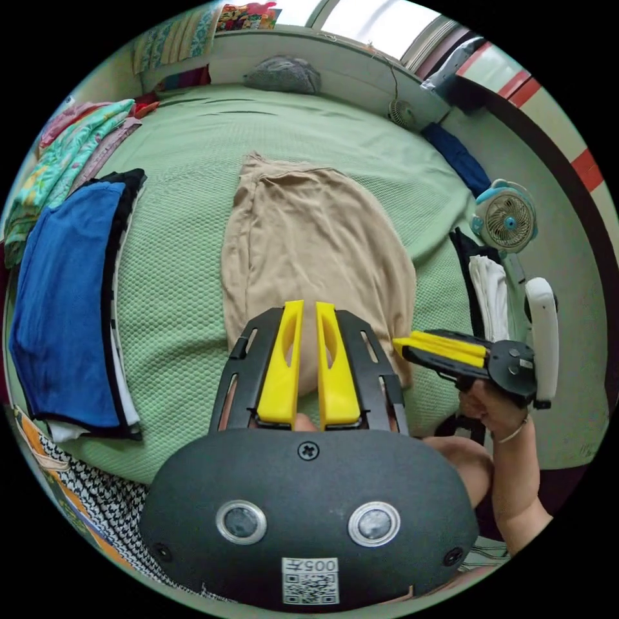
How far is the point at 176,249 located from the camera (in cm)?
18.1

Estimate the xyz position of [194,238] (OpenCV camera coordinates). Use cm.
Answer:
(-14.9, -9.7, 19.0)

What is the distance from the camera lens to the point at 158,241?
17.5 cm

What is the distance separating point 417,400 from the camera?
23.7 centimetres

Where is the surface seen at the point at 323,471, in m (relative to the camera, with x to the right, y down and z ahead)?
(0.003, 0.046, 0.041)

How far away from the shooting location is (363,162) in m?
0.35

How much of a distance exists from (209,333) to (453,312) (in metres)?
0.42

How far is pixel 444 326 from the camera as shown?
0.29m

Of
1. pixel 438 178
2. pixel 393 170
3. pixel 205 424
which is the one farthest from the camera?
pixel 438 178

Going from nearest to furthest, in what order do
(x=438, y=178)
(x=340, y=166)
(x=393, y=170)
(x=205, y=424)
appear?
(x=205, y=424) < (x=340, y=166) < (x=393, y=170) < (x=438, y=178)

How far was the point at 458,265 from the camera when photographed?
33.6 cm

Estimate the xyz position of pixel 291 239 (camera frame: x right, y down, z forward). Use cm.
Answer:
(-2.7, -10.3, 23.5)

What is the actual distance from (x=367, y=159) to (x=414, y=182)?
161 millimetres

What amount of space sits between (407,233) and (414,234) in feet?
0.07

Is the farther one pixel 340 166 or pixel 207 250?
pixel 340 166

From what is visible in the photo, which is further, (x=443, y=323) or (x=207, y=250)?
(x=443, y=323)

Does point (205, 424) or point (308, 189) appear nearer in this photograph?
point (205, 424)

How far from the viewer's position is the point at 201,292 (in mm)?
183

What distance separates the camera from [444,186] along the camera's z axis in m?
0.49

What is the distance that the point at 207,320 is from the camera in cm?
18.1

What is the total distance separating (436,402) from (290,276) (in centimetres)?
31.5

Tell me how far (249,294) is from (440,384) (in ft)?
1.10

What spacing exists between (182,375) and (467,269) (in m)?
0.56
